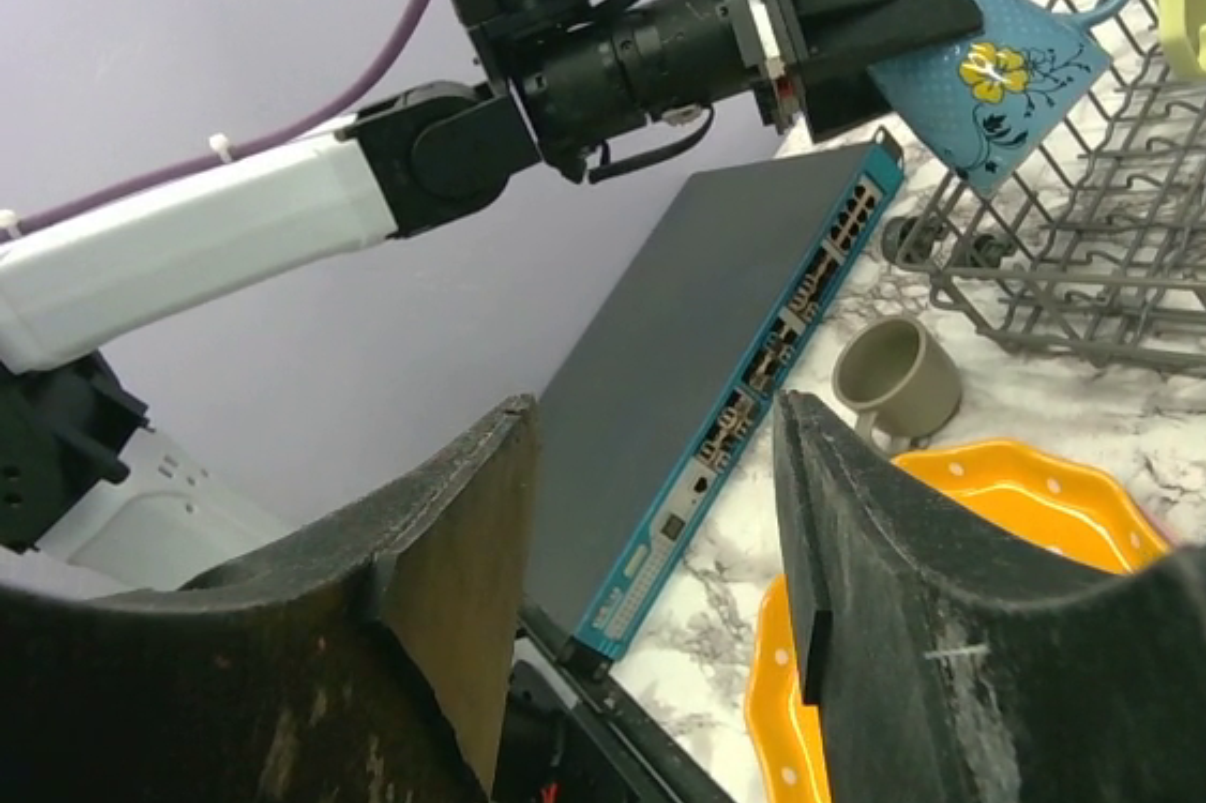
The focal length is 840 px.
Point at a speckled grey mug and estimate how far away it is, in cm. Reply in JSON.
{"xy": [902, 405], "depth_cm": 47.9}
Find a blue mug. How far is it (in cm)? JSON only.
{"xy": [982, 95], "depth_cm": 36.1}
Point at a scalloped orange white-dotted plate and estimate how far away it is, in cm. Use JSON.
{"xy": [1059, 504], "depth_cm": 36.3}
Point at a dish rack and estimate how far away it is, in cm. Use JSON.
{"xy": [1183, 225], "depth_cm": 46.0}
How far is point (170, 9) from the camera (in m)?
0.682
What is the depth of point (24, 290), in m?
0.358
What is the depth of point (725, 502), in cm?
60.8
